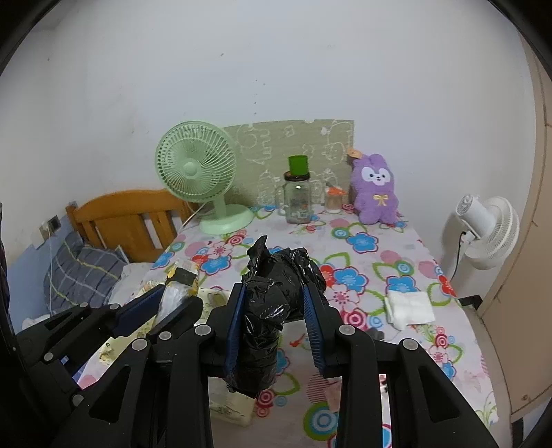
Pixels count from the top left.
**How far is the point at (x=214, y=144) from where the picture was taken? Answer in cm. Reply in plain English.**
The point at (x=214, y=144) sits 43.7 cm from the camera.

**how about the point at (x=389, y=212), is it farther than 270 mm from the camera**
Yep.

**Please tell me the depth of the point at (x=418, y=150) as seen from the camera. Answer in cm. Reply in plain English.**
In this image, the depth of the point at (x=418, y=150) is roughly 55.6 cm.

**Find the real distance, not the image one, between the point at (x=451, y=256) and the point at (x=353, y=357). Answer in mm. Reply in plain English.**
The distance separating the point at (x=451, y=256) and the point at (x=353, y=357) is roughly 1067 mm.

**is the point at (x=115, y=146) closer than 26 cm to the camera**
Nope.

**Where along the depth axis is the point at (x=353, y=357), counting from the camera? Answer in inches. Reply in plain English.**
The point at (x=353, y=357) sits 2.4 in from the camera.

